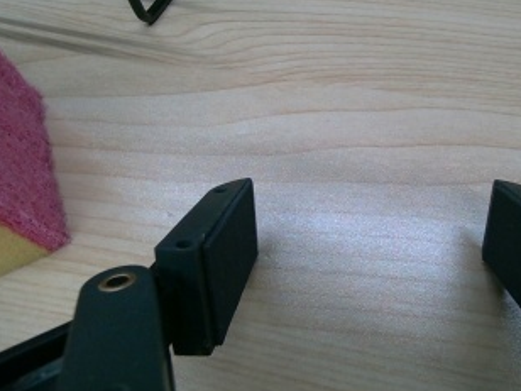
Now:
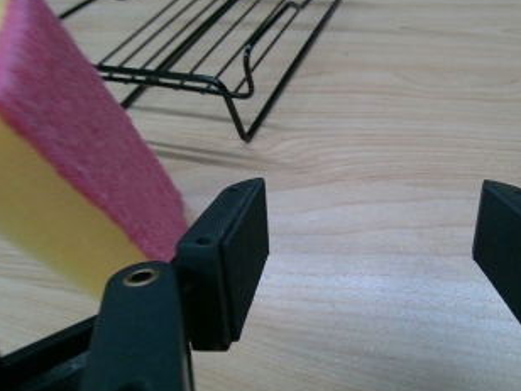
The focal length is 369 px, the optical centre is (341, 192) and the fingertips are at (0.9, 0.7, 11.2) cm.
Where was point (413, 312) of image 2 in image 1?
[383, 264]
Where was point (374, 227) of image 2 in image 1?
[329, 145]
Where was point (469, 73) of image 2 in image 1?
out of view
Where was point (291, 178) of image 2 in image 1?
[212, 76]
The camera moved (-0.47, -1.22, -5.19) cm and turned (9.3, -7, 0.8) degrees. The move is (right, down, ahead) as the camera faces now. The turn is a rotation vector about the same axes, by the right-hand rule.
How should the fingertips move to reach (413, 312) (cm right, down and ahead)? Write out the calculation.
Same point in image 1: (383, 264)
Lens distortion: small
Corrected for the turn = (383, 264) rotated by (-9.3, 7, -0.8) degrees = (434, 330)
Parallax in x = 434 - 413 = 21 px
Pixels from centre = 434 - 341 = 93 px
Depth = (focal length × move right - pixels from centre × move ahead) / parallax = (369 × (-0.47) - 93 × (-5.19)) / 21 = (-173.43 - (-482.67)) / 21 = 309.24 / 21 = 14.7 cm
Right of the camera = (x - centre x) × depth / focal length = (413 - 341) × 14.7 / 369 = 2.9 cm
Down from the camera = (y - centre y) × depth / focal length = (312 - 192) × 14.7 / 369 = 4.8 cm
From the fingertips = (right, down, depth) - fingertips = (2.9, 4.8, 14.7) - (0.9, 0.7, 11.2) = (2.0, 4.1, 3.5) cm
Between the fingers? no
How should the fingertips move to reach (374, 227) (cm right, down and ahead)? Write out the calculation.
Same point in image 1: (329, 145)
Lens distortion: small
Corrected for the turn = (329, 145) rotated by (-9.3, 7, -0.8) degrees = (374, 205)
Parallax in y = 205 - 227 = -22 px
Pixels from centre = 205 - 192 = 13 px
Depth = (focal length × move down - pixels from centre × move ahead) / parallax = (369 × (-1.22) - 13 × (-5.19)) / (-22) = (-450.18 - (-67.47)) / (-22) = -382.71 / (-22) = 17.4 cm
Right of the camera = (x - centre x) × depth / focal length = (374 - 341) × 17.4 / 369 = 1.6 cm
Down from the camera = (y - centre y) × depth / focal length = (227 - 192) × 17.4 / 369 = 1.7 cm
From the fingertips = (right, down, depth) - fingertips = (1.6, 1.7, 17.4) - (0.9, 0.7, 11.2) = (0.7, 1.0, 6.2) cm
Between the fingers? no
